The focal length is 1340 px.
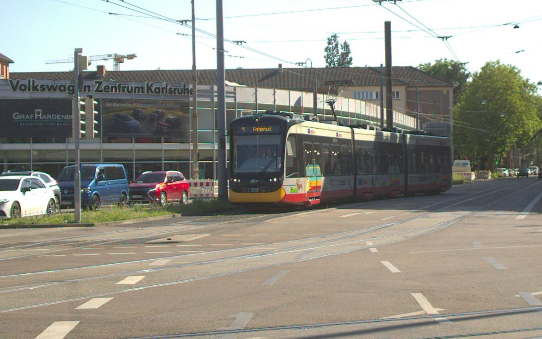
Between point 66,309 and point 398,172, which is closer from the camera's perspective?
point 66,309

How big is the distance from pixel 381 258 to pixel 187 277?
4.08 metres

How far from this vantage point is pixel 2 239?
28.6m

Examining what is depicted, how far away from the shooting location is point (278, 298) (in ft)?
48.7

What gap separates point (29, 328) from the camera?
12521 millimetres

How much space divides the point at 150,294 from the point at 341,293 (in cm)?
224

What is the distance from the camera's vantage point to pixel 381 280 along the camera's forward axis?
16.8 meters

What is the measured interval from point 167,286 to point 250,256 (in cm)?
560

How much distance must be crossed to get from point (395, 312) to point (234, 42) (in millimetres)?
39924

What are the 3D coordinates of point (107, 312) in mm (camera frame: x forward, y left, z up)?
(13473, 1636, -1427)

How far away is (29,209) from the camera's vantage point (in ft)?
130

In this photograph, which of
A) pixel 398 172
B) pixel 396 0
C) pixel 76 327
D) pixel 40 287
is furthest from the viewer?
pixel 398 172

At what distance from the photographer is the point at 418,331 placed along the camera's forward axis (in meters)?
12.1

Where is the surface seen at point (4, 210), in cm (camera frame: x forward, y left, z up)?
(3966, 787, -120)

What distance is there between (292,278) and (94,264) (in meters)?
4.74

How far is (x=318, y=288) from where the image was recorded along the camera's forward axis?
1593 cm

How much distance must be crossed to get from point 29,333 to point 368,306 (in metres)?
3.75

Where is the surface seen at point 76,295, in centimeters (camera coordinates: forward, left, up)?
(1595, 231, -148)

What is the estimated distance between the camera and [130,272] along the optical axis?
19.3 metres

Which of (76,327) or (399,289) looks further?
(399,289)

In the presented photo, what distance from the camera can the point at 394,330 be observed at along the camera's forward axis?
12.1m

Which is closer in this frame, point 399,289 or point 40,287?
point 399,289

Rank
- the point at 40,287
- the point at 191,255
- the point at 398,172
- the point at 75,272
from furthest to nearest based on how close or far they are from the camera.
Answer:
the point at 398,172 > the point at 191,255 > the point at 75,272 > the point at 40,287
